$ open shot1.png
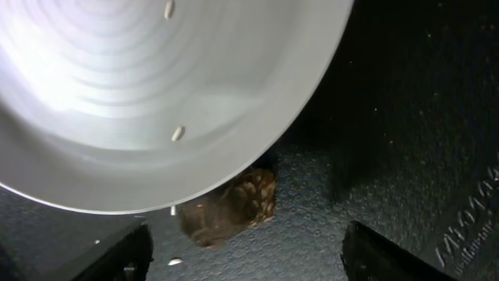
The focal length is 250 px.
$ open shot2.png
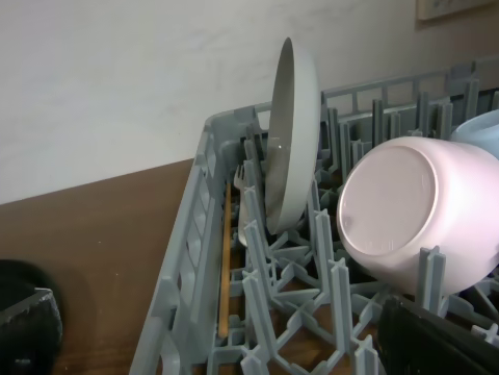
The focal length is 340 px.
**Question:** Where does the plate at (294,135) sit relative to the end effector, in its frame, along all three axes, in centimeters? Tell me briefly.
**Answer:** Go 5.2 centimeters to the right, 0.4 centimeters up and 16.2 centimeters forward.

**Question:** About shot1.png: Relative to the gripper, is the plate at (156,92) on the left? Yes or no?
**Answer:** Yes

